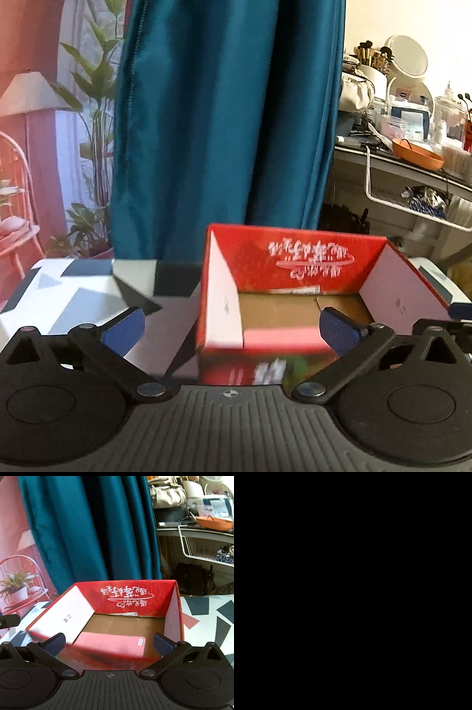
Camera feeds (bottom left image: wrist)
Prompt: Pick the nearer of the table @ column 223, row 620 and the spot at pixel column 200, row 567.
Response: the table @ column 223, row 620

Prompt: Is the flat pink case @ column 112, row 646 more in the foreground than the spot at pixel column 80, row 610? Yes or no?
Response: yes

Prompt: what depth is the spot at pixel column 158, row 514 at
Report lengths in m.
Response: 0.495 m

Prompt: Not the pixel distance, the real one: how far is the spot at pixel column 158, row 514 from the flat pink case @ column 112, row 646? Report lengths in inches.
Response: 21.4 in

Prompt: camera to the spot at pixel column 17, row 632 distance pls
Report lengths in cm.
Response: 43.6 cm

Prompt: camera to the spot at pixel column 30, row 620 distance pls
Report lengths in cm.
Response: 50.2 cm

